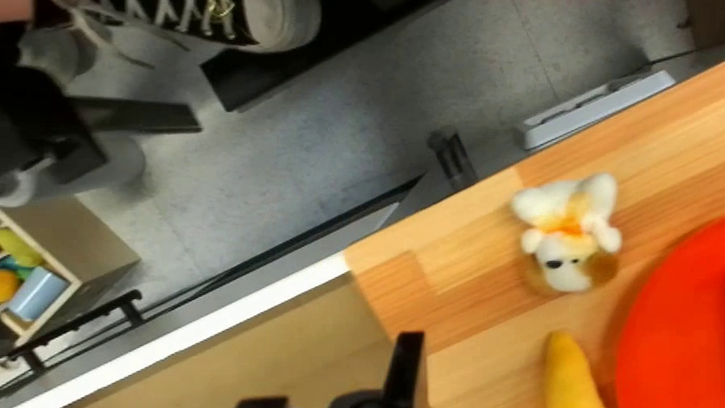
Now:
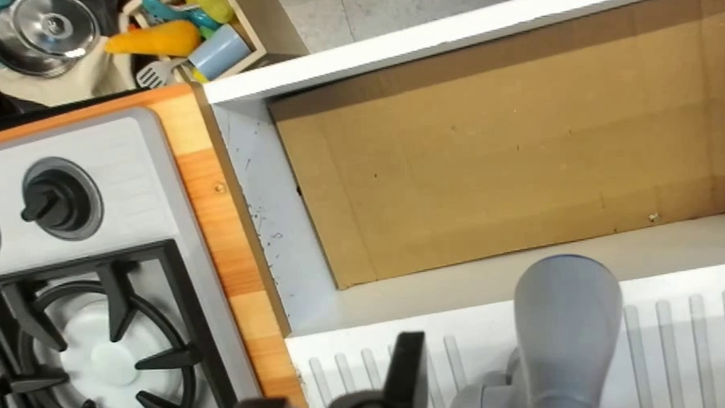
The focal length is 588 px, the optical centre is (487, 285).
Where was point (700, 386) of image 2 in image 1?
out of view
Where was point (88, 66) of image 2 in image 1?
out of view
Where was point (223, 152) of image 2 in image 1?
out of view
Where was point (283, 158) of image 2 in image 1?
out of view
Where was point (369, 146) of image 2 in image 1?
out of view
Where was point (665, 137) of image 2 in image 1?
[359, 375]
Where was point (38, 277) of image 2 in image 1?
out of view
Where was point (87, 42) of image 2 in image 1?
out of view
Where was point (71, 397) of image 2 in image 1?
out of view
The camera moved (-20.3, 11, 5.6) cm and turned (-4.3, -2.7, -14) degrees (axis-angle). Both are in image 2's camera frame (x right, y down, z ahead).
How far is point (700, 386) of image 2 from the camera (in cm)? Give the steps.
Match in image 1: out of view, so can't triangulate
Estimated depth ≈ 35.1 cm
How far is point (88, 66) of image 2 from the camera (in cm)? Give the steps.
Match in image 1: out of view, so can't triangulate
Estimated depth ≈ 83.6 cm
